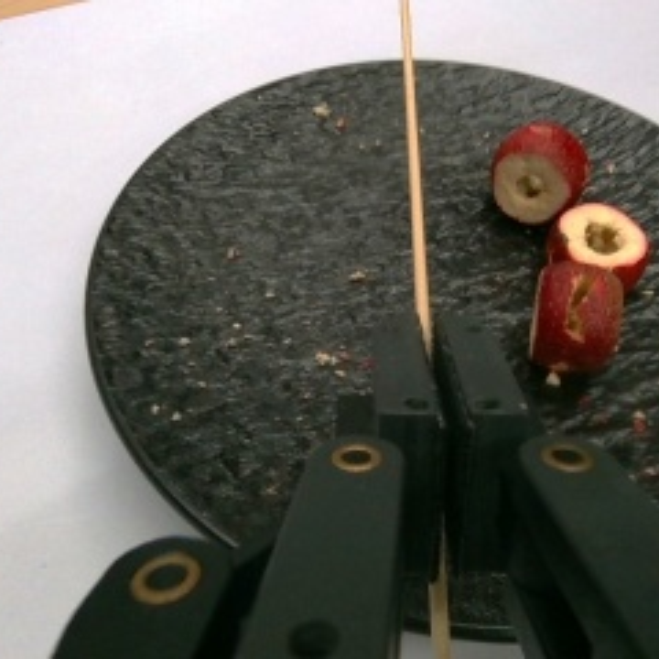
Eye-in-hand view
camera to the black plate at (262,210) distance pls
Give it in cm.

about 19.5 cm

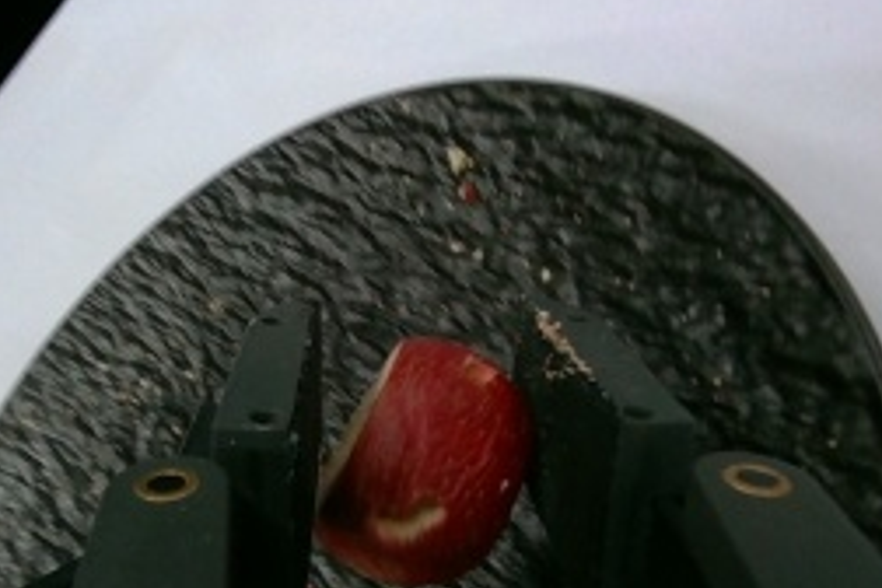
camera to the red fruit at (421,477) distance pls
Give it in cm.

about 8.5 cm

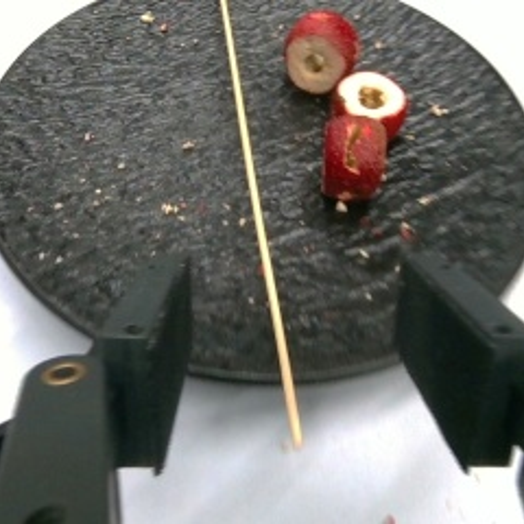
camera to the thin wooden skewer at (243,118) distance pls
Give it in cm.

about 19.5 cm

